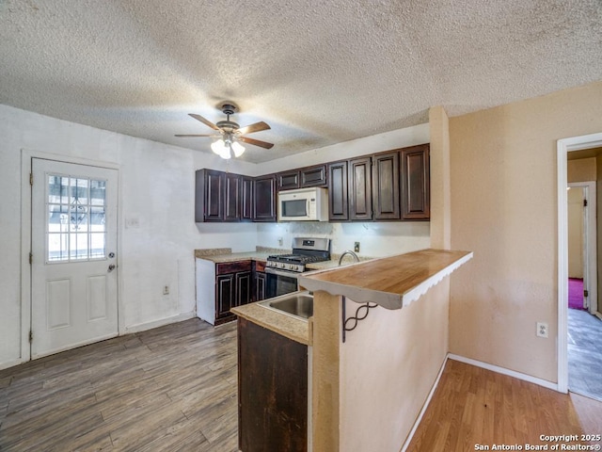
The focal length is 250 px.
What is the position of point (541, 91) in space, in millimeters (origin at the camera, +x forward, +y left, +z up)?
(2088, -2027, 1131)

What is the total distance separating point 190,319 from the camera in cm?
367

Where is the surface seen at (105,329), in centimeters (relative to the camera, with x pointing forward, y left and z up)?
(301, 237, -125)

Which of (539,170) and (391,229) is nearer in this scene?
(539,170)

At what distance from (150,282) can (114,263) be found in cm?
51

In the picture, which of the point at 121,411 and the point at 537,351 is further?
the point at 537,351

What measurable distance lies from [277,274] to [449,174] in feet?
7.66

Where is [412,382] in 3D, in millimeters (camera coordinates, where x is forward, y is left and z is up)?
(1680, -756, -1063)

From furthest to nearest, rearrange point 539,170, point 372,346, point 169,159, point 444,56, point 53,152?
1. point 169,159
2. point 53,152
3. point 539,170
4. point 444,56
5. point 372,346

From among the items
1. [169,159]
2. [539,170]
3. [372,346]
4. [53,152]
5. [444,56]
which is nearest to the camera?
[372,346]

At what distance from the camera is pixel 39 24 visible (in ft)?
4.58

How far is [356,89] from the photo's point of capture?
2.10 metres

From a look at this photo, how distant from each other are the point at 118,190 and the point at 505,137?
4306mm

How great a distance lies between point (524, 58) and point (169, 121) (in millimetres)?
3130

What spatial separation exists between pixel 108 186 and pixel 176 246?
1107 millimetres

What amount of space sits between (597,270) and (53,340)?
22.9ft

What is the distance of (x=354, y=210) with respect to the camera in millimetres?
3020

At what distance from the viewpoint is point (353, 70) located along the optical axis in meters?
1.82

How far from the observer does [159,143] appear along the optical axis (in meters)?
3.46

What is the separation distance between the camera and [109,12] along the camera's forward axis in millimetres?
1328

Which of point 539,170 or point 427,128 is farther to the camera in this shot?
point 427,128

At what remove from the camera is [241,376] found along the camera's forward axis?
4.71 ft

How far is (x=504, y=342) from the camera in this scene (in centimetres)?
235
